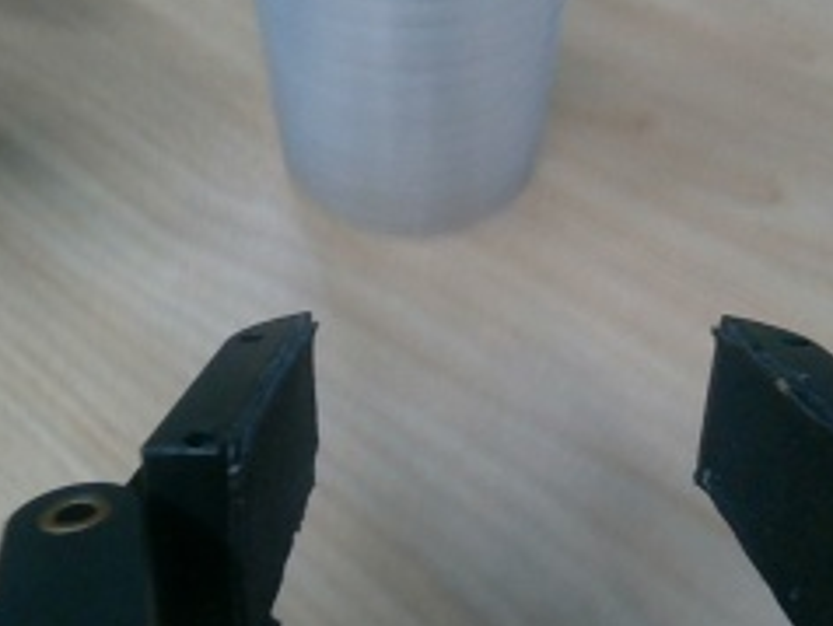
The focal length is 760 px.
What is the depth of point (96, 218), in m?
0.197
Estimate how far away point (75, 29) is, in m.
0.239
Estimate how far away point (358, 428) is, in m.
0.166
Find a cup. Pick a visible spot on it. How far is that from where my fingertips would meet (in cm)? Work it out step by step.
Where the fingertips would meet: at (496, 382), depth ≈ 11.2 cm
Cup: at (407, 5), depth ≈ 14.1 cm
Forward = object depth − fingertip depth = 14.1 − 11.2 = 2.9 cm
Right of the fingertips ≈ -1.4 cm
Down from the fingertips ≈ -6.9 cm
Straight-line distance = √(forward² + right² + down²) = √(2.9² + (-1.4)² + (-6.9)²) = 7.6 cm
